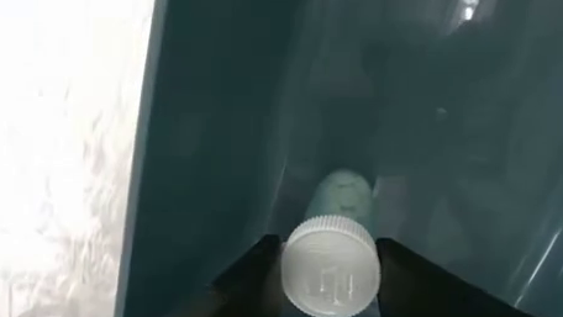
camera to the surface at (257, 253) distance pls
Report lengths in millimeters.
92
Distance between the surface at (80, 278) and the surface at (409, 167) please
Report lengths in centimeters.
18.1
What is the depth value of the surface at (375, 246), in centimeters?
10.0
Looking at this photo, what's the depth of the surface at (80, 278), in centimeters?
21.6
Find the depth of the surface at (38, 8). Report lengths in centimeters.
18.2
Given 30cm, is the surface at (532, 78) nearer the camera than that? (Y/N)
Y
